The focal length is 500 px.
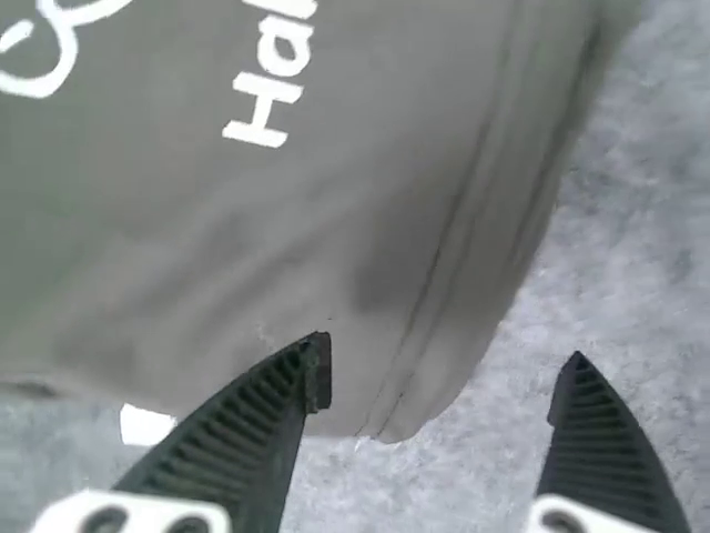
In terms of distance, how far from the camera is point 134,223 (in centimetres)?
15.6

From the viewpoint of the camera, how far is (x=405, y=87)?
15.2 centimetres

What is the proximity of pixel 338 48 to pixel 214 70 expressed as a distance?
0.126 feet

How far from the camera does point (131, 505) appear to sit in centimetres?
7.1

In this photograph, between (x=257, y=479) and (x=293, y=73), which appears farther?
(x=293, y=73)

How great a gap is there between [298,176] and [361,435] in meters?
0.100

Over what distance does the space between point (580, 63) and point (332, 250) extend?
0.310 ft

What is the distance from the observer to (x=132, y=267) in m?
0.159

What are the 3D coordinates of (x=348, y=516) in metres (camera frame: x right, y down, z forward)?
(-0.007, 0.100, 0.201)

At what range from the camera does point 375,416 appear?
0.187 meters

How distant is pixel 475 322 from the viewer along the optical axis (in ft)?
0.572

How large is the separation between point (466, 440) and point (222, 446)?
0.122 metres

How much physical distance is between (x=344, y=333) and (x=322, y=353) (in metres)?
0.050

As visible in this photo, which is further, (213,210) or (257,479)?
(213,210)

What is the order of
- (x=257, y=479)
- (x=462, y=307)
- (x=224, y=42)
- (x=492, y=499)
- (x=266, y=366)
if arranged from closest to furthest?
(x=257, y=479), (x=266, y=366), (x=224, y=42), (x=462, y=307), (x=492, y=499)

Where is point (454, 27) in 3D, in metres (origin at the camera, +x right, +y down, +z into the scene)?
(0.026, -0.070, 0.146)

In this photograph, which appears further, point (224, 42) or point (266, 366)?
point (224, 42)

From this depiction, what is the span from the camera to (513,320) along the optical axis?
174mm

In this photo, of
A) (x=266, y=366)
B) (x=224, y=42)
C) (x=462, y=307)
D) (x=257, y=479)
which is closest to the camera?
(x=257, y=479)

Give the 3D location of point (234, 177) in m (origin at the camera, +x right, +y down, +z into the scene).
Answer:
(-0.042, -0.029, 0.161)

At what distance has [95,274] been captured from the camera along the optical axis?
15.9 centimetres

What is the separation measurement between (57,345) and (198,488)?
111 millimetres

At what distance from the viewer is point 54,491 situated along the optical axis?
0.202 meters
